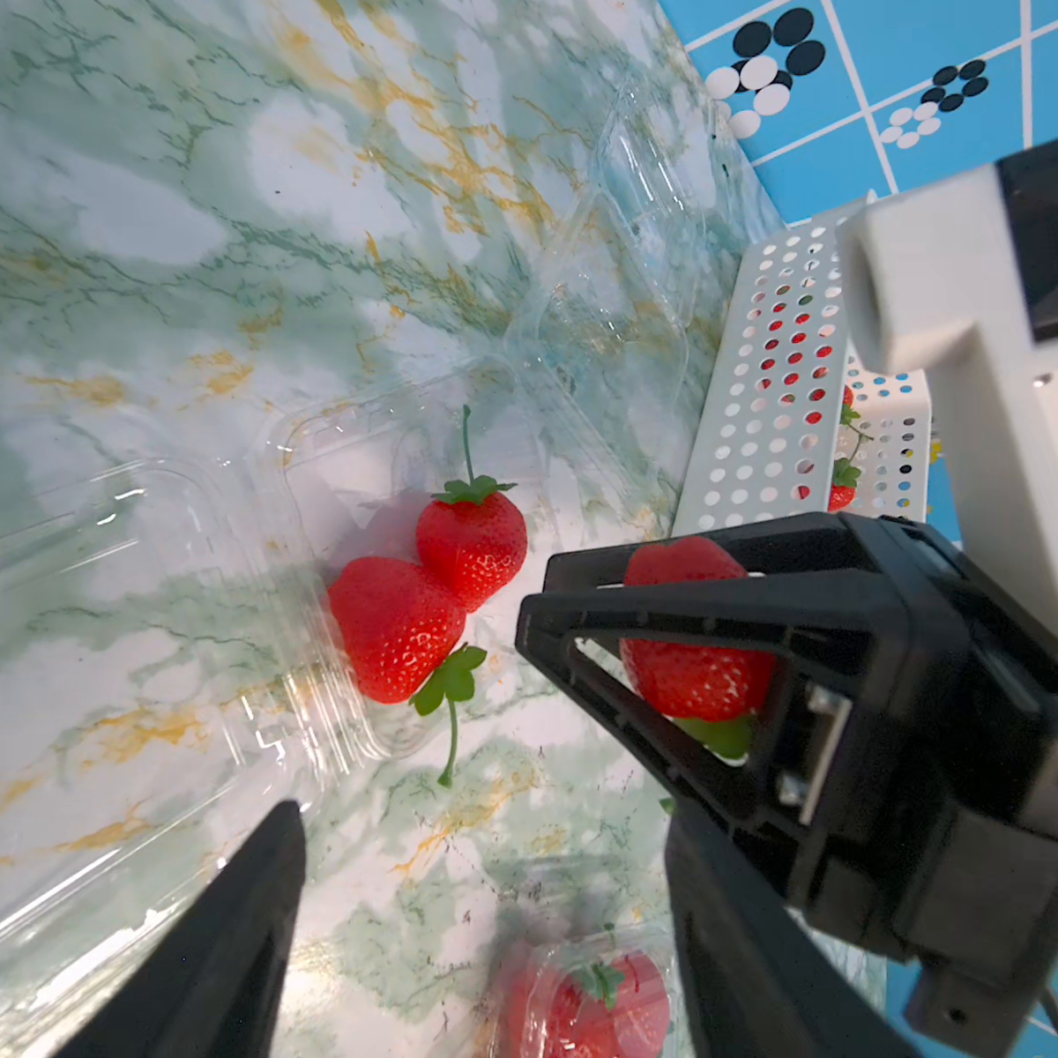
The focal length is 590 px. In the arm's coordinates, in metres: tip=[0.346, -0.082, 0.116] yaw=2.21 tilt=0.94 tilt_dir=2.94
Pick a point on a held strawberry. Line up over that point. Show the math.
Held strawberry: at (697, 680)
Spot straight below the gripper: (215, 719)
Gap right in the image: about 0.060 m
Gap up in the image: about 0.017 m
Image right, in the arm's axes = (cos(yaw), sin(yaw)) = (cos(2.21), sin(2.21)) = (-0.597, 0.803)
Image up, in the arm's axes = (-sin(yaw), cos(yaw)) = (-0.803, -0.597)
Move = gap right * image right + gap up * image up = 0.060 * (-0.597, 0.803) + 0.017 * (-0.803, -0.597) = (-0.049, 0.038) m
Target = tip + move = (0.346, -0.082) + (-0.049, 0.038) = (0.297, -0.044) m
Length of the move = sqrt((-0.049)^2 + 0.038^2) = 0.062 m
Lined up before moving (within 0.02 m)? 0.062 >= 0.02, so no
